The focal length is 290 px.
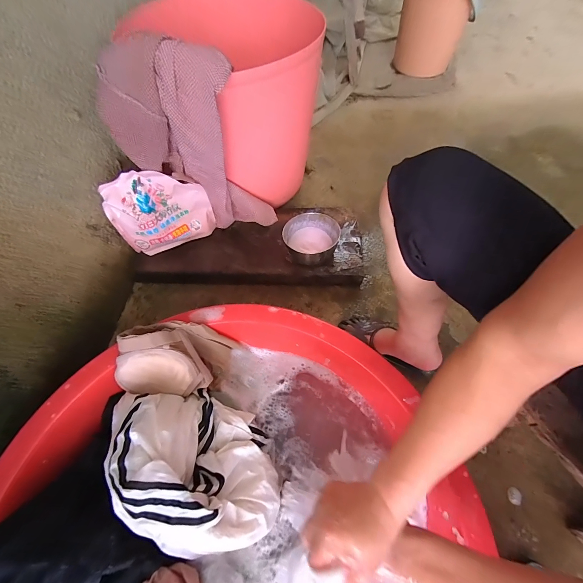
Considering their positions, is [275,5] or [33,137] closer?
[33,137]

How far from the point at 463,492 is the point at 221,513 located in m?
0.333

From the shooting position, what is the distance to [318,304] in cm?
73.0

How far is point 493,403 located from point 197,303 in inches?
25.53

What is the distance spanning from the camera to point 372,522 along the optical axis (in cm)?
29.5

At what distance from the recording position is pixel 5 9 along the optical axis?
0.433 m

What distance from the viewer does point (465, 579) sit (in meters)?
0.269

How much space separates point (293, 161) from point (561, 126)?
1065mm

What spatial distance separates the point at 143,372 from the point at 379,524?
1.308 ft

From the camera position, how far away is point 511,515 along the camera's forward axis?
50.5 centimetres

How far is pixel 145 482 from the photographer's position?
36.5cm

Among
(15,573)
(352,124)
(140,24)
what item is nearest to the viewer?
(15,573)

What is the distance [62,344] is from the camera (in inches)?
21.84

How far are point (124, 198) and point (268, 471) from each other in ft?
1.989

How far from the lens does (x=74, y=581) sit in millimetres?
346

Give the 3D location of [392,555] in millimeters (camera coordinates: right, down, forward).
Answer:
(106, 279, 305)

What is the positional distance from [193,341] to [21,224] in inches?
13.23

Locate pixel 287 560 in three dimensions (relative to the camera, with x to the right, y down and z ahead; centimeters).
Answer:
(-0.6, 37.7, 40.6)

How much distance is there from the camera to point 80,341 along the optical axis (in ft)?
1.973

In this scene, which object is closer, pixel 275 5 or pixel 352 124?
pixel 275 5

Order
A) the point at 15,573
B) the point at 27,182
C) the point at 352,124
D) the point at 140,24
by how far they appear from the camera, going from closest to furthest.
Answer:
the point at 15,573
the point at 27,182
the point at 140,24
the point at 352,124

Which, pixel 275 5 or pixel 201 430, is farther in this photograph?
pixel 275 5

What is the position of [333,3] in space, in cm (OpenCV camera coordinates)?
(16.5, -113.8, 114.1)
